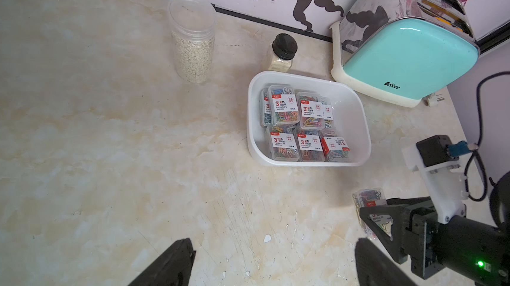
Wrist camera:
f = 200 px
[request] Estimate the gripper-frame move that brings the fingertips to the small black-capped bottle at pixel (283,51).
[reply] 25 mm to the right, 62 mm up, 296 mm forward
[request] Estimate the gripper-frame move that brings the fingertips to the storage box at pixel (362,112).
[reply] 192 mm to the right, 50 mm down, 327 mm forward
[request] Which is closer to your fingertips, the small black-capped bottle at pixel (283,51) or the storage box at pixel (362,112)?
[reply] the small black-capped bottle
